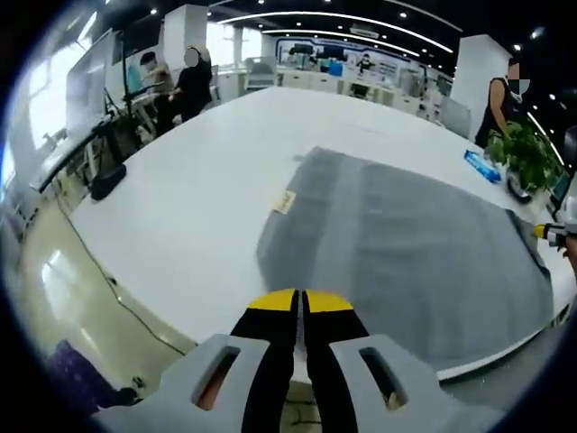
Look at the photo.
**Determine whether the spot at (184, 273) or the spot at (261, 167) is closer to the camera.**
The spot at (184, 273).

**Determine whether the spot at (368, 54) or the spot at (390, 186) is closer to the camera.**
The spot at (390, 186).

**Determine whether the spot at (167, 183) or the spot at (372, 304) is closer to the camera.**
The spot at (372, 304).

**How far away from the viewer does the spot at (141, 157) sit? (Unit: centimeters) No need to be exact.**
About 33 centimetres.

